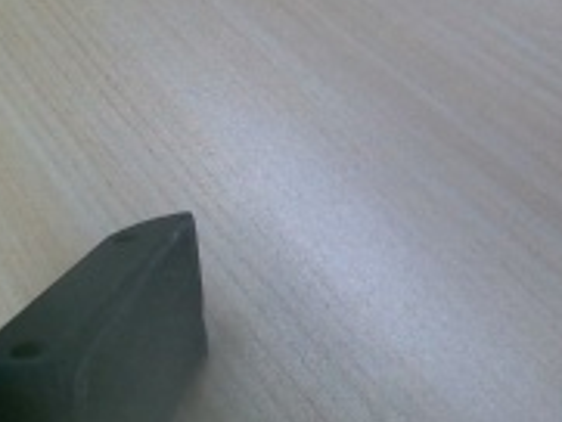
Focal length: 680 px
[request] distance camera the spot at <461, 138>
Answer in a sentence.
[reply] The camera sees the spot at <461, 138> at a depth of 11.7 centimetres.
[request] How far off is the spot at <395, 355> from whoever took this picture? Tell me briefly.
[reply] The spot at <395, 355> sits 10.1 centimetres from the camera.
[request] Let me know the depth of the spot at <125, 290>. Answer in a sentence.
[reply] Seen from the camera, the spot at <125, 290> lies at a depth of 7.5 centimetres.
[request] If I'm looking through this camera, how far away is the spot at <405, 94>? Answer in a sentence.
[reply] The distance from the camera to the spot at <405, 94> is 12.4 centimetres.
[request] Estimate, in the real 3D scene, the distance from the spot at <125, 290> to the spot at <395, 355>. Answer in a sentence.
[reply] In the real scene, the spot at <125, 290> and the spot at <395, 355> are separated by 4.4 centimetres, point to point.
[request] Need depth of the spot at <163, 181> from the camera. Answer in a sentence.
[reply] The range from the camera to the spot at <163, 181> is 12.4 centimetres.
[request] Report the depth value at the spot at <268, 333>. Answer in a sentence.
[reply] The camera is separated from the spot at <268, 333> by 10.6 centimetres.
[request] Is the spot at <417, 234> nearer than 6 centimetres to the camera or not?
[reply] No.
